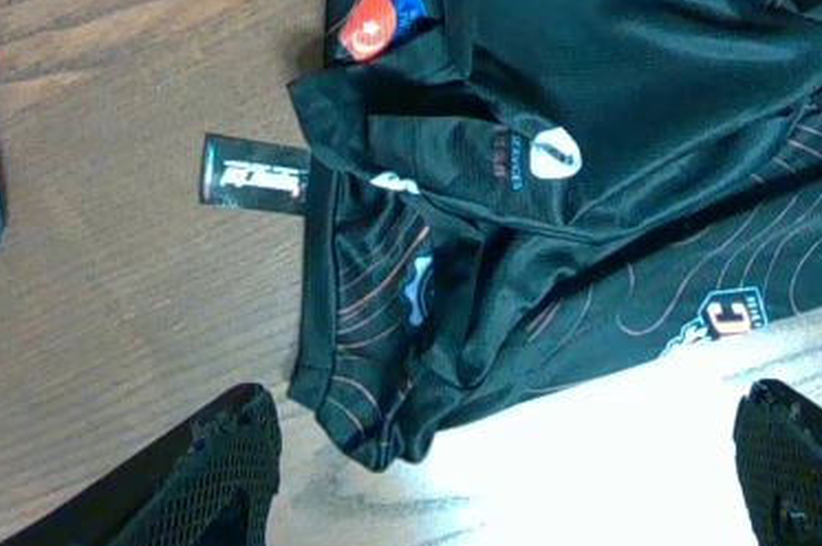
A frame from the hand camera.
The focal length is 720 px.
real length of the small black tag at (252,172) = 1.8in
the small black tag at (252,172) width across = 1.2in
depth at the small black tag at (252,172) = 12.4in
